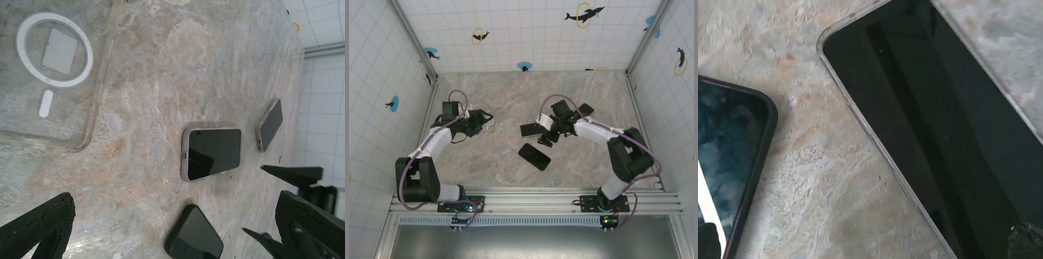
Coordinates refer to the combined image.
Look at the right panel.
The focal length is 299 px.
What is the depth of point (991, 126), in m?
0.154
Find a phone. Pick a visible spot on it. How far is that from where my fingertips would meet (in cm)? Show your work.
Where the fingertips would meet: pixel (864, 238), depth: about 9.5 cm
Phone: pixel (947, 129), depth: about 15.4 cm
Forward = object depth - fingertip depth = 15.4 - 9.5 = 5.9 cm
Right of the fingertips: about 4.4 cm
Down from the fingertips: about -3.5 cm
Distance = sqrt(forward^2 + right^2 + down^2) = sqrt(5.9^2 + 4.4^2 + (-3.5)^2) = 8.1 cm
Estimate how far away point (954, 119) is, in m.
0.155
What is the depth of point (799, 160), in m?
0.162
